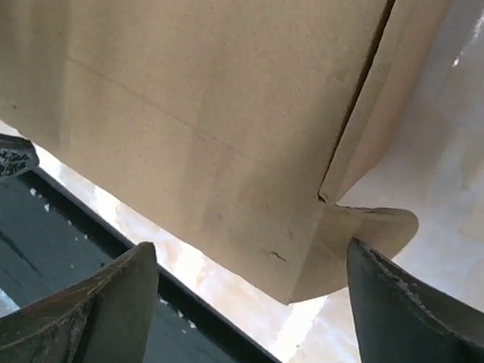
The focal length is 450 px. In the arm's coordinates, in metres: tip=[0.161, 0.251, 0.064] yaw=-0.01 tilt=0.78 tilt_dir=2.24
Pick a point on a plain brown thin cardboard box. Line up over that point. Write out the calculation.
Plain brown thin cardboard box: pixel (214, 64)
Going straight down, the gripper lands at: (259, 245)
Offset right in the picture: about -0.015 m
Offset up in the picture: about 0.060 m
Picture right, in the arm's axes = (cos(yaw), sin(yaw)) = (cos(-0.01), sin(-0.01)) = (1.000, -0.010)
Picture up, in the arm's axes = (-sin(yaw), cos(yaw)) = (0.010, 1.000)
Move = offset right * picture right + offset up * picture up = -0.015 * (1.000, -0.010) + 0.060 * (0.010, 1.000) = (-0.014, 0.060) m
New position = tip + move = (0.161, 0.251) + (-0.014, 0.060) = (0.147, 0.311) m
Length of the move = sqrt((-0.014)^2 + 0.060^2) = 0.062 m
Lined up before the move (within 0.02 m)? 0.062 >= 0.02, so no
